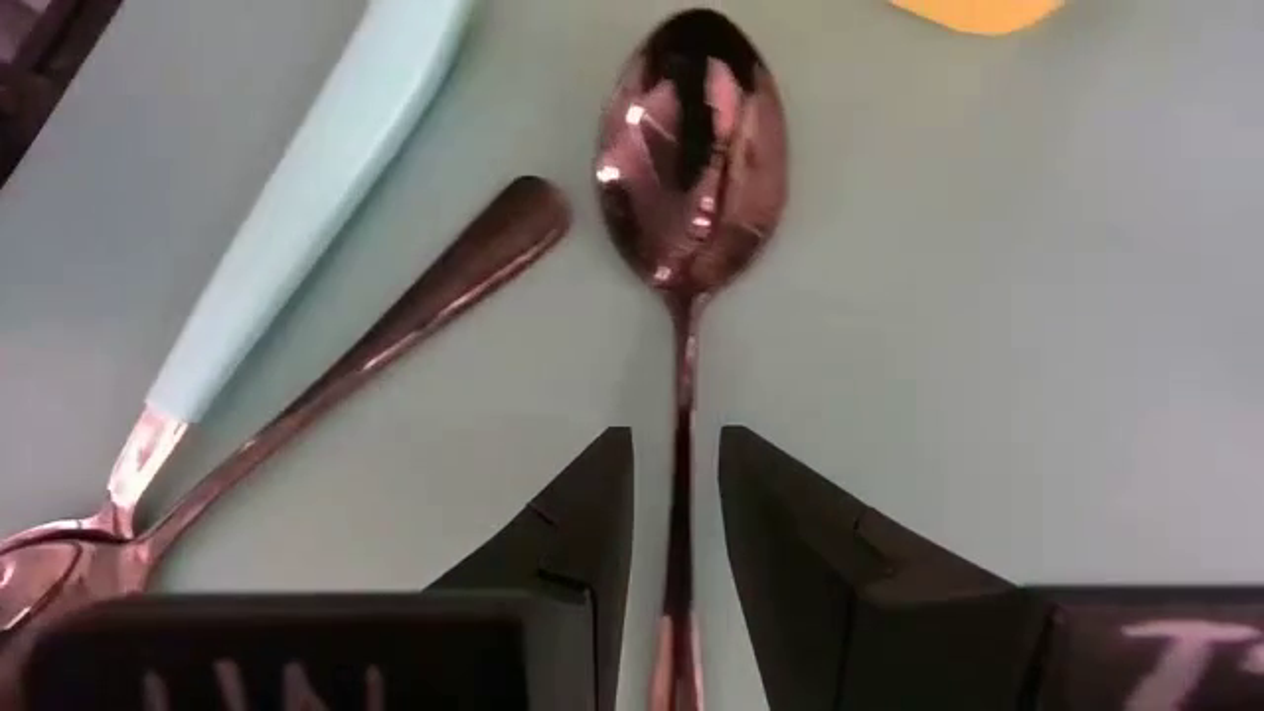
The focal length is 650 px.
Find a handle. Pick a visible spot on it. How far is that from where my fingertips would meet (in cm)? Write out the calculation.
Where the fingertips would meet: pixel (689, 463), depth ~ 10.9 cm
Handle: pixel (380, 87), depth ~ 13.9 cm
Forward = object depth - fingertip depth = 13.9 - 10.9 = 3.0 cm
Right of the fingertips ~ -6.4 cm
Down from the fingertips ~ -7.6 cm
Distance = sqrt(forward**2 + right**2 + down**2) = sqrt(3.0**2 + (-6.4)**2 + (-7.6)**2) = 10.4 cm
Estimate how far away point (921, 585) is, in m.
0.060
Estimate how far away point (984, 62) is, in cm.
14.2
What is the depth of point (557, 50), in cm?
14.9
